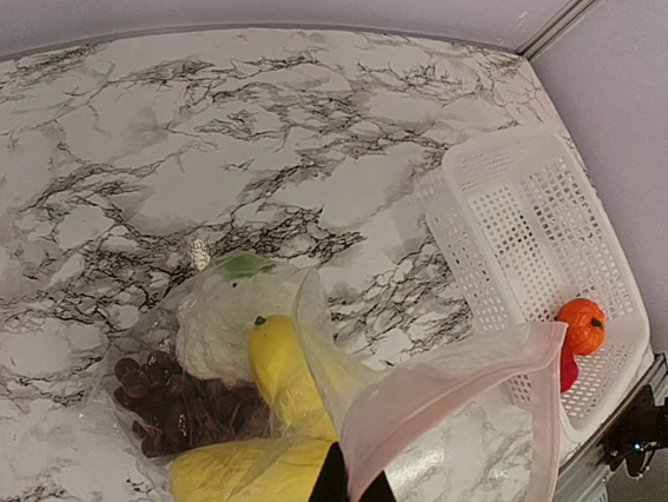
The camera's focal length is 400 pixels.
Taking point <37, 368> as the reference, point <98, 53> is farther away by 0.11 m.
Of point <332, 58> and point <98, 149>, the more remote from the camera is point <332, 58>.
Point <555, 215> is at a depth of 0.52 m.
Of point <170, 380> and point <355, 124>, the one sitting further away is point <355, 124>.
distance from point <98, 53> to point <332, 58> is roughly 0.31 m
